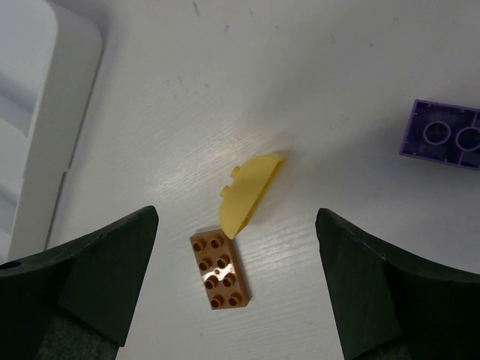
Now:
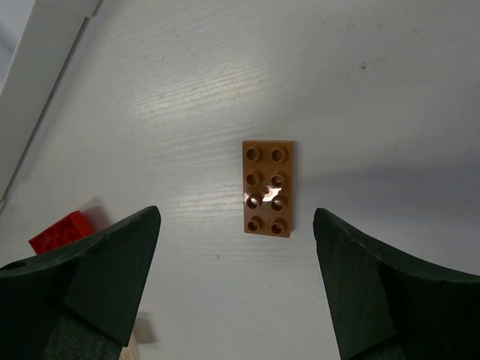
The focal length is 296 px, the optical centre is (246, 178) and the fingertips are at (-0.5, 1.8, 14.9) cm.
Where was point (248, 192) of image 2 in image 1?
[205, 276]
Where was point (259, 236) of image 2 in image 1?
[224, 310]
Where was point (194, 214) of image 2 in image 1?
[175, 301]
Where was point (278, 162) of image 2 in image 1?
[218, 248]
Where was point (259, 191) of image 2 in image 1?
[212, 273]
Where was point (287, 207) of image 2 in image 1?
[237, 282]
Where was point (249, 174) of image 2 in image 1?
[200, 262]
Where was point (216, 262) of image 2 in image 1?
[200, 339]
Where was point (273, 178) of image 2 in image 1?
[218, 261]
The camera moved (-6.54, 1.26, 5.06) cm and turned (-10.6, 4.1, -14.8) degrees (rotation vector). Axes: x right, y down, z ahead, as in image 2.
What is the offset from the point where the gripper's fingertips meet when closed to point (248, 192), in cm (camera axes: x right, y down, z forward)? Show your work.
In image 1: (205, 276)
Lens distortion: small
Corrected for the turn = (205, 276) rotated by (10.6, -4.1, 14.8) degrees = (169, 204)
Parallax in x = 169 - 248 = -79 px
Pixels from centre = 169 - 246 = -77 px
Depth = (focal length * move right - pixels from centre * move ahead) / parallax = (296 * (-6.54) - (-77) * 5.06) / (-79) = (-1935.84 - (-389.62)) / (-79) = -1546.22 / (-79) = 19.6 cm
Right of the camera = (x - centre x) * depth / focal length = (248 - 246) * 19.6 / 296 = 0.1 cm
Down from the camera = (y - centre y) * depth / focal length = (192 - 178) * 19.6 / 296 = 0.9 cm
Offset = (right, down, depth) - fingertips = (0.1, 0.9, 19.6) - (-0.5, 1.8, 14.9) = (0.6, -0.9, 4.7) cm
Would the fingertips close on that exact spot? no
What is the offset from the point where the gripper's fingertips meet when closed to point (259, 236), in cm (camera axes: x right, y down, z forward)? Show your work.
In image 1: (224, 310)
Lens distortion: small
Corrected for the turn = (224, 310) rotated by (10.6, -4.1, 14.8) degrees = (180, 238)
Parallax in x = 180 - 259 = -79 px
Pixels from centre = 180 - 246 = -66 px
Depth = (focal length * move right - pixels from centre * move ahead) / parallax = (296 * (-6.54) - (-66) * 5.06) / (-79) = (-1935.84 - (-333.96)) / (-79) = -1601.88 / (-79) = 20.3 cm
Right of the camera = (x - centre x) * depth / focal length = (259 - 246) * 20.3 / 296 = 0.9 cm
Down from the camera = (y - centre y) * depth / focal length = (236 - 178) * 20.3 / 296 = 4.0 cm
Offset = (right, down, depth) - fingertips = (0.9, 4.0, 20.3) - (-0.5, 1.8, 14.9) = (1.4, 2.2, 5.4) cm
Would the fingertips close on that exact spot? no
